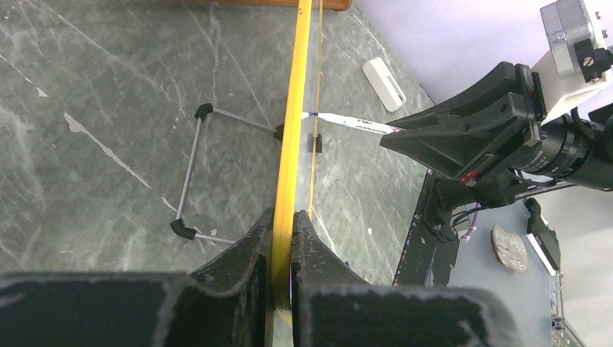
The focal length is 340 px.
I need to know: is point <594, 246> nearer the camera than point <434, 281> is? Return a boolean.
False

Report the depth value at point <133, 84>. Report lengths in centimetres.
34.5 centimeters.

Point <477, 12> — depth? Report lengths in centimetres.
68.4 centimeters.

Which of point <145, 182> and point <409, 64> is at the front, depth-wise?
Point <145, 182>.

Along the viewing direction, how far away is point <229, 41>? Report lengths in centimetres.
44.9 centimeters.

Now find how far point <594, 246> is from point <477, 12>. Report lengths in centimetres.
71.3 centimeters.

